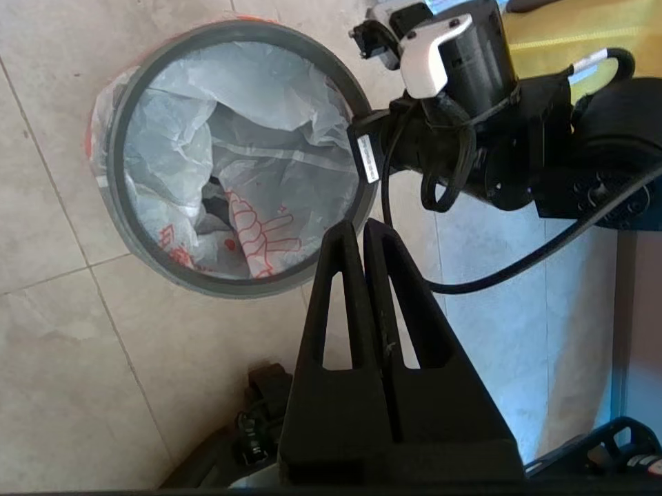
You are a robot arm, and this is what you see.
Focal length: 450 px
how much farther the point at <70, 217> is than the point at <176, 94>: 23.2 centimetres
the point at <47, 23> z distance from camera: 56.2 centimetres
the point at <452, 264> distance to camera: 95.2 centimetres
sensor-to-point at <536, 354> distance: 113.4 centimetres
spatial distance the point at <272, 54> to the point at <536, 354>: 102.9 centimetres
the point at <47, 23> to the point at <656, 100> dist: 65.8 centimetres
the point at <272, 54> z distance from camera: 40.3 centimetres
